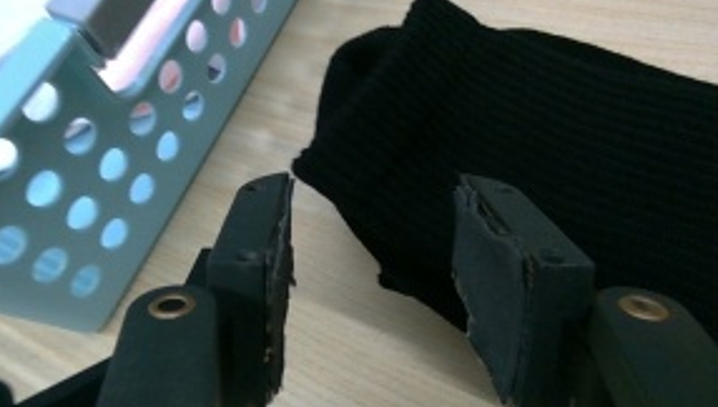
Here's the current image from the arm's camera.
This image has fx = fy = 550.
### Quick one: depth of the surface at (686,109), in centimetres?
It's about 15.4 centimetres away.

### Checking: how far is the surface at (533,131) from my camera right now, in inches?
About 6.0 inches.

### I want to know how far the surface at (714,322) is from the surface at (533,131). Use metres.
Best guess: 0.063 metres.

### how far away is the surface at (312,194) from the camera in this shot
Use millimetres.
The surface at (312,194) sits about 173 millimetres away.

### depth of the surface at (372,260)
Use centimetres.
Maybe 16.1 centimetres.

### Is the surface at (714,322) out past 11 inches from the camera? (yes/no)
no

